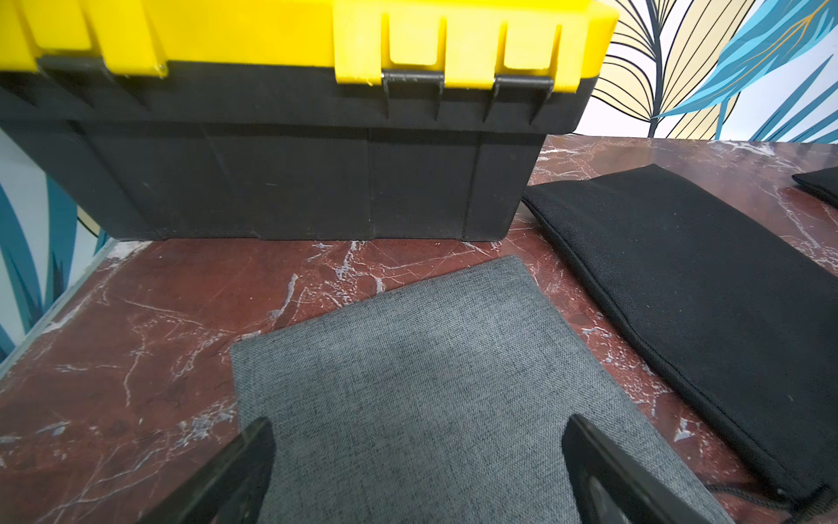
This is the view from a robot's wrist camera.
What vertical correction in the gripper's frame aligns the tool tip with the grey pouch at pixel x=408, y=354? 5 centimeters down
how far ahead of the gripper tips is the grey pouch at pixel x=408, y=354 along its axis 8 centimeters
